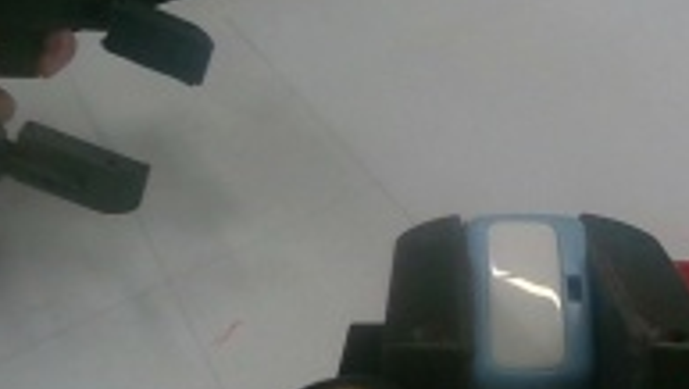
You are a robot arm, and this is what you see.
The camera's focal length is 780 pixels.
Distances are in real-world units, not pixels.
As the crow flies, the spot at 58,144 to the spot at 487,12 is 24.8 cm.
The spot at 276,30 lies at a distance from the spot at 408,337 of about 39.4 cm.
For the spot at 665,219 versus the spot at 569,80, closer to the camera is the spot at 665,219.
How much farther the spot at 276,30 is than the spot at 408,337 from the camera: 37.7 cm.
From the look of it, the spot at 487,12 is 42.2 cm from the camera.
